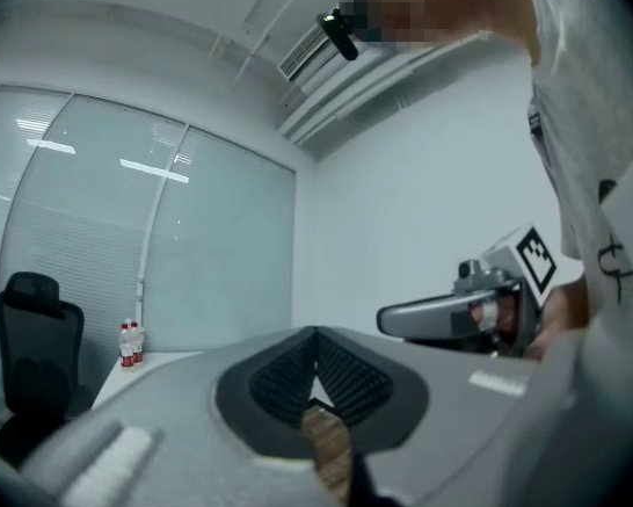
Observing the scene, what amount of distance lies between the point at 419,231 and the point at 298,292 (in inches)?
43.52

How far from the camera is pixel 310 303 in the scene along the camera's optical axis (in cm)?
165.3

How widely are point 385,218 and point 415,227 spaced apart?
244 mm

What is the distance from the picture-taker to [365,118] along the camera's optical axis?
4.886 ft

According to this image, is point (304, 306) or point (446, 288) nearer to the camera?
point (446, 288)

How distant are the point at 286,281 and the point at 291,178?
3.408 feet

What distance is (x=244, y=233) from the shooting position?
1.301 meters

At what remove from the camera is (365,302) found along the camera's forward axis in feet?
4.265

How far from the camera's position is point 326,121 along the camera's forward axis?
1427 mm

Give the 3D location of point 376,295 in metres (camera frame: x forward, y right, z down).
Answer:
(1.247, 0.438, 0.308)

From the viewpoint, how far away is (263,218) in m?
1.436

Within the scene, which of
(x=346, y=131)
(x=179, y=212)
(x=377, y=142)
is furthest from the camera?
(x=346, y=131)

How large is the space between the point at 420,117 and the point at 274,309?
2005 mm

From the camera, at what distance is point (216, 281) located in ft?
3.669

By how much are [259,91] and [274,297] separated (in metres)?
2.251

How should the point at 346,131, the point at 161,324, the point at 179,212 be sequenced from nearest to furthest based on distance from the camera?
the point at 161,324, the point at 179,212, the point at 346,131

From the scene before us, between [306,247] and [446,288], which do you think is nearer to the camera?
[446,288]

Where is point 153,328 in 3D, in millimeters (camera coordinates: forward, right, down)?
(790, -998, 489)

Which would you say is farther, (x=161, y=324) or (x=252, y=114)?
(x=252, y=114)

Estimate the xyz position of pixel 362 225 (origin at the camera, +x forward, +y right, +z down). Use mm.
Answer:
(1412, 379, -228)

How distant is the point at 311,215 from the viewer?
1.795 meters

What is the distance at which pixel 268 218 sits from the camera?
1.465 metres

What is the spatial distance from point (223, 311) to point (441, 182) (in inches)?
68.92
